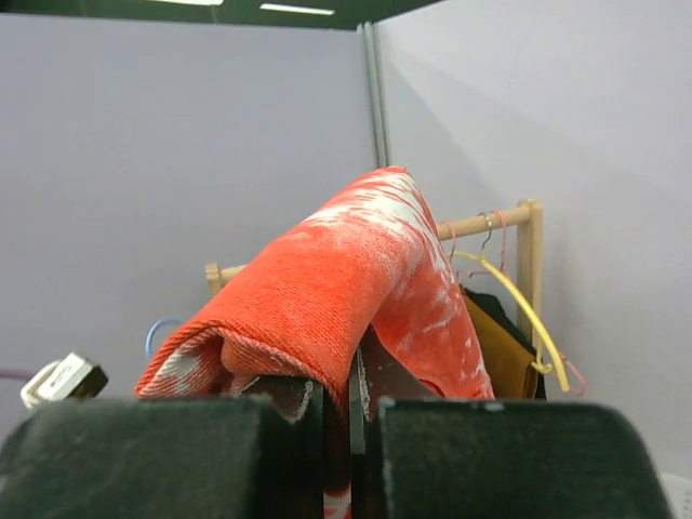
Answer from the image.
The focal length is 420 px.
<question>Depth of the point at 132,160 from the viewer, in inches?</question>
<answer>24.9</answer>
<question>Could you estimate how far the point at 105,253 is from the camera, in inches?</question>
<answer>24.5</answer>
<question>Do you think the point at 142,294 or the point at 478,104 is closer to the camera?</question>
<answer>point at 142,294</answer>
